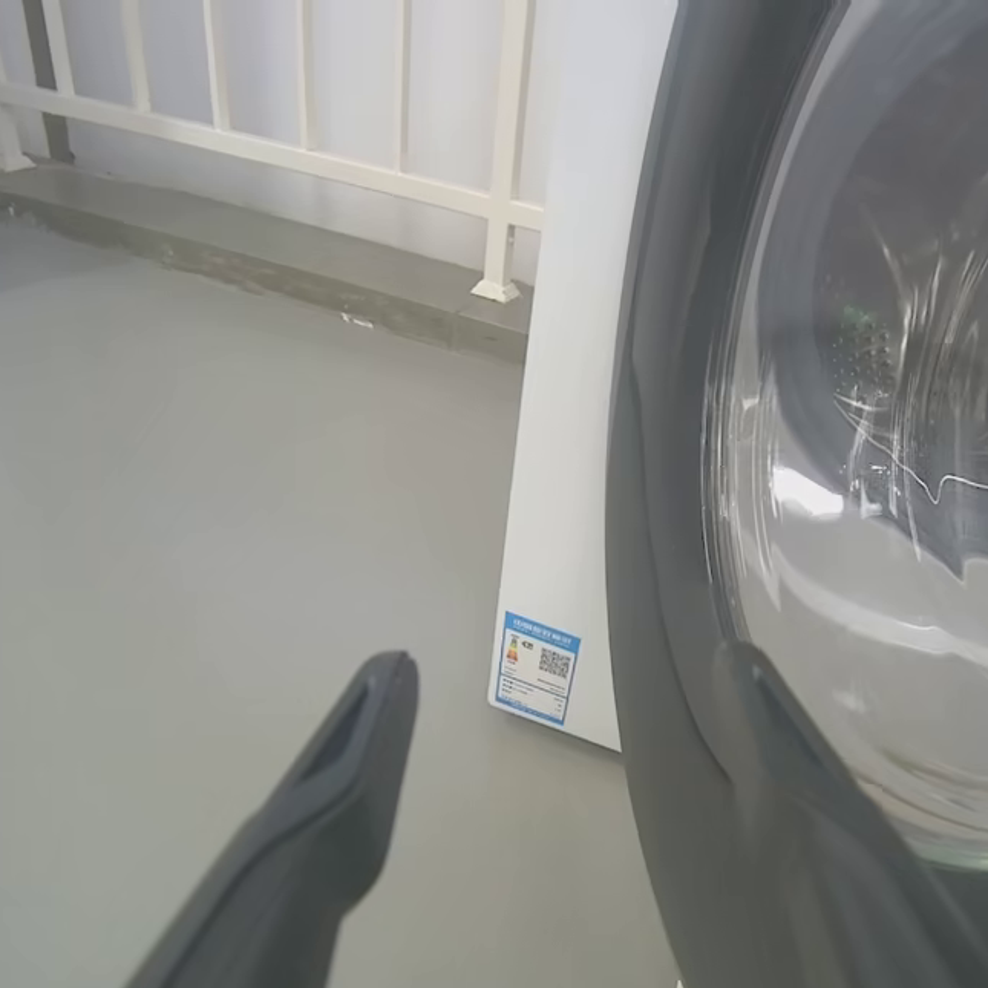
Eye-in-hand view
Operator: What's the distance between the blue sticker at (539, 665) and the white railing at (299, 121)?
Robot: approximately 110.8 cm
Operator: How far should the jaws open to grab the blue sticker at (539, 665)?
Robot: approximately 6.3 cm
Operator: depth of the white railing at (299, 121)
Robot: approximately 124.7 cm
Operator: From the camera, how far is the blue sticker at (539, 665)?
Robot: approximately 61.1 cm
